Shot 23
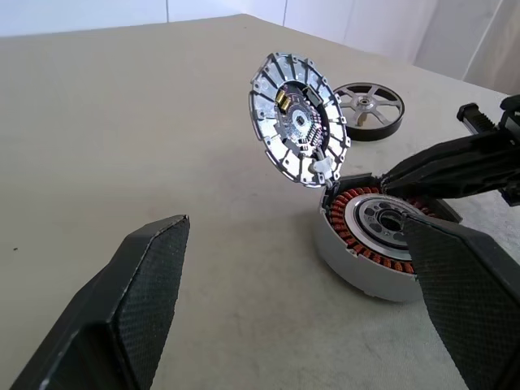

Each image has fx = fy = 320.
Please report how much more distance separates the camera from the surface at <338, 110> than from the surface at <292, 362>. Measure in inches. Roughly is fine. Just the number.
3
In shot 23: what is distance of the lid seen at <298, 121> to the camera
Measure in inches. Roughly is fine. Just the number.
8
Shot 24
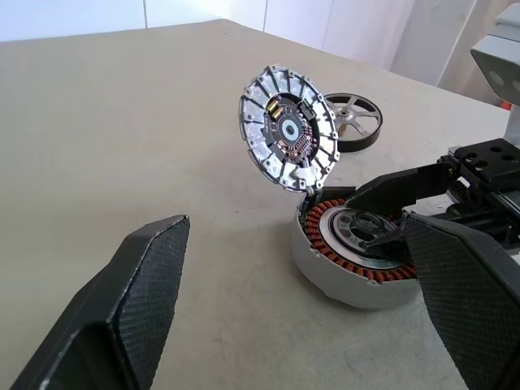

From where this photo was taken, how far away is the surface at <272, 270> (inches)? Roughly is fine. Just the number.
8
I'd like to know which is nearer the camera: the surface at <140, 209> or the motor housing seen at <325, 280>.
motor housing seen at <325, 280>
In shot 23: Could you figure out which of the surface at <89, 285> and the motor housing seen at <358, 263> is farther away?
motor housing seen at <358, 263>
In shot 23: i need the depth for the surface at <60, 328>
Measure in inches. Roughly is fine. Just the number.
2
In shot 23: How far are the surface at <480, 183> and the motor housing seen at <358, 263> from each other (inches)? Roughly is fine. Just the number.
3
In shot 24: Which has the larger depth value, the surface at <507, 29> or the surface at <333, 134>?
surface at <333, 134>
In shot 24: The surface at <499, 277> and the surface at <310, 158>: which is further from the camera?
surface at <310, 158>
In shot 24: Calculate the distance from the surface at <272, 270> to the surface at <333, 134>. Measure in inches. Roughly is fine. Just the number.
4
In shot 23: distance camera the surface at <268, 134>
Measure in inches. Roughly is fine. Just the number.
7
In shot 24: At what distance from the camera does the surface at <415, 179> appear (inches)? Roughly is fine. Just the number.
8
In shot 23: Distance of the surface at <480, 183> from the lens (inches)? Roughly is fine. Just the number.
7
